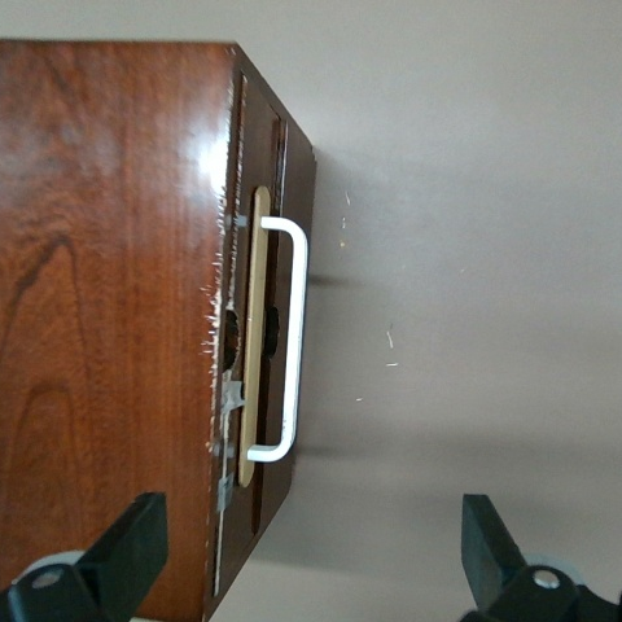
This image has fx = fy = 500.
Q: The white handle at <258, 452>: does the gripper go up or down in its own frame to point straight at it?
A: down
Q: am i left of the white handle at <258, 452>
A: no
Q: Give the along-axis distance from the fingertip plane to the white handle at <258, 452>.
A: about 17.2 centimetres
